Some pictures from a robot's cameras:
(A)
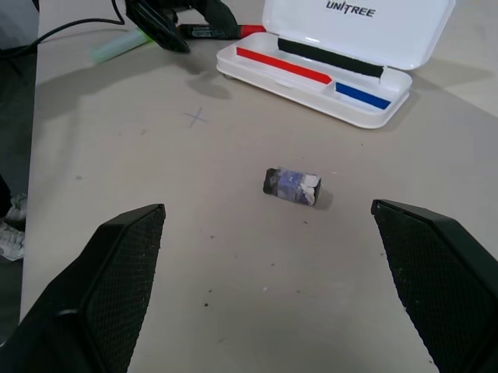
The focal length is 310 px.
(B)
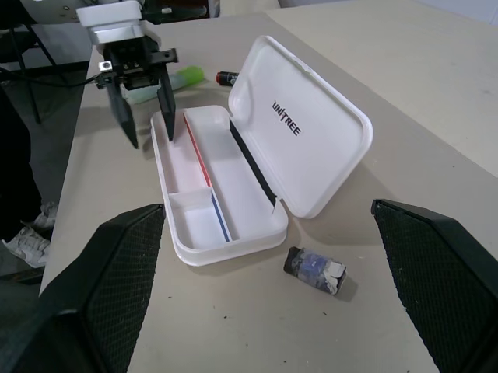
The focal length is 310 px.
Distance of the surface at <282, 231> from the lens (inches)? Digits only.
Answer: 8.9
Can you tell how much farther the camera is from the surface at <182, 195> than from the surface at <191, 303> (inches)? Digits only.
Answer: 1.9
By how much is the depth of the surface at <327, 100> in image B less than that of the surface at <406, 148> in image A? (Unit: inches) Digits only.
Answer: 1.4
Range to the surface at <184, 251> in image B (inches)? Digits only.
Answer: 8.3
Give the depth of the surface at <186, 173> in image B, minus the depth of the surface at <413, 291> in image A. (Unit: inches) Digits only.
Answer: 8.6
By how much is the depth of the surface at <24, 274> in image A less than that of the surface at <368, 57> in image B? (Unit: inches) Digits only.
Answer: 12.5
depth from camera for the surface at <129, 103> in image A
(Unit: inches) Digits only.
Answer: 12.5
